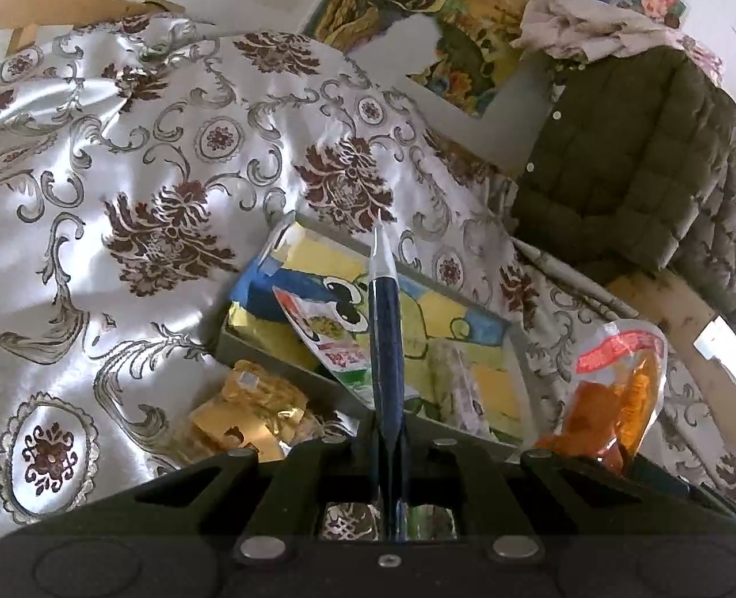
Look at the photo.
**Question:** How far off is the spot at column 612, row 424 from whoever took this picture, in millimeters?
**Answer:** 191 mm.

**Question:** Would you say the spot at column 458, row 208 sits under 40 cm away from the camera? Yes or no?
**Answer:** No.

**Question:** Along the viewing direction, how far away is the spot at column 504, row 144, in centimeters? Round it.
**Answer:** 115 cm.

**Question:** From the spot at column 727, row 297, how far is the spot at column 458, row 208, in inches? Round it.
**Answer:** 25 in.

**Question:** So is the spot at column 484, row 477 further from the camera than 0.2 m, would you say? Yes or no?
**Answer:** No.

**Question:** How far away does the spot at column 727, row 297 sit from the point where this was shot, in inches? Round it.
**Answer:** 28 in.

